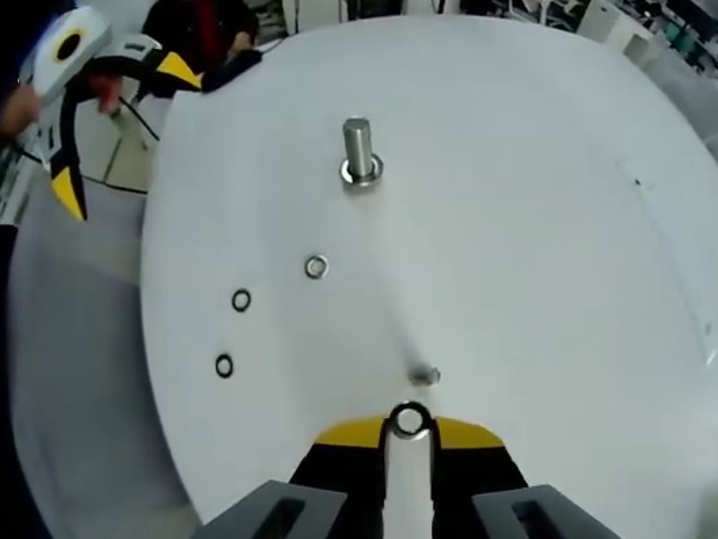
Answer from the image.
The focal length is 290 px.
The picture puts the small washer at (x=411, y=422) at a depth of 117 millimeters.
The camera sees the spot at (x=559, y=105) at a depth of 276 millimeters.
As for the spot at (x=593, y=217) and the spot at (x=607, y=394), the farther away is the spot at (x=593, y=217).
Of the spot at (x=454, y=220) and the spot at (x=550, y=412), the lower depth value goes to the spot at (x=550, y=412).
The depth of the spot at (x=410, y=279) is 208 millimeters.
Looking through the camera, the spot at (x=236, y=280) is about 222 millimeters away.
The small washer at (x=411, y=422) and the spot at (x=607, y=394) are 186 millimeters apart.
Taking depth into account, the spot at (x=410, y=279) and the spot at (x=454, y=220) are 62 millimeters apart.
